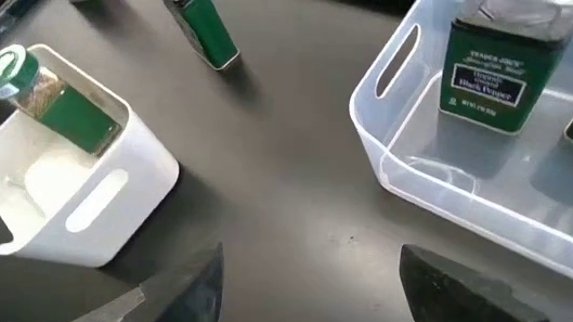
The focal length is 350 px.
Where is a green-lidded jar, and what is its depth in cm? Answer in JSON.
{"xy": [22, 81], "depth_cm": 27.4}
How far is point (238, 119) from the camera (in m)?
0.327
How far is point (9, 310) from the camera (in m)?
0.317
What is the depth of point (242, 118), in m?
0.326
